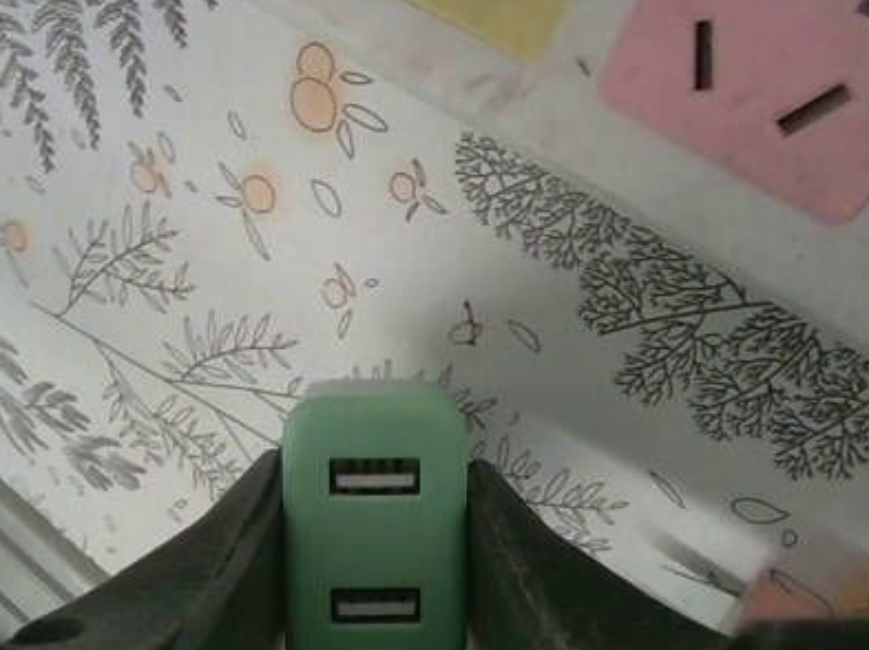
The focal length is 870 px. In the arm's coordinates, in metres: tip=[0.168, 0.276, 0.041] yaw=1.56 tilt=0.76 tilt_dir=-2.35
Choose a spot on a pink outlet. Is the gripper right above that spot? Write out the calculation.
Pink outlet: pixel (847, 14)
Where the gripper would land: (463, 417)
Gap right in the image ≈ 0.060 m
Gap up in the image ≈ 0.074 m
Image right, in the arm's axes = (cos(yaw), sin(yaw)) = (cos(1.56), sin(1.56)) = (0.011, 1.000)
Image up, in the arm's axes = (-sin(yaw), cos(yaw)) = (-1.000, 0.011)
Move = gap right * image right + gap up * image up = 0.060 * (0.011, 1.000) + 0.074 * (-1.000, 0.011) = (-0.073, 0.061) m
Goal = tip + move = (0.168, 0.276) + (-0.073, 0.061) = (0.095, 0.337) m
Length of the move = sqrt((-0.073)^2 + 0.061^2) = 0.095 m
Lined up (within 0.02 m)? 0.095 >= 0.02, so no
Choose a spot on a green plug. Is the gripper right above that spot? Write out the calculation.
Green plug: pixel (372, 540)
Where the gripper would land: (463, 417)
Gap right in the image ≈ 0.017 m, after correcting for the viewing angle (in raw pixels, the point is left of the landing spot)
Gap up in the image ≈ 0.007 m, after correcting for the viewing angle (in raw pixels, the point is below the landing spot)
Image right, in the arm's axes = (cos(yaw), sin(yaw)) = (cos(1.56), sin(1.56)) = (0.011, 1.000)
Image up, in the arm's axes = (-sin(yaw), cos(yaw)) = (-1.000, 0.011)
Move = gap right * image right + gap up * image up = 0.017 * (0.011, 1.000) + 0.007 * (-1.000, 0.011) = (-0.007, 0.017) m
Goal = tip + move = (0.168, 0.276) + (-0.007, 0.017) = (0.161, 0.293) m
Length of the move = sqrt((-0.007)^2 + 0.017^2) = 0.018 m
Lined up (within 0.02 m)? 0.018 < 0.02, so yes
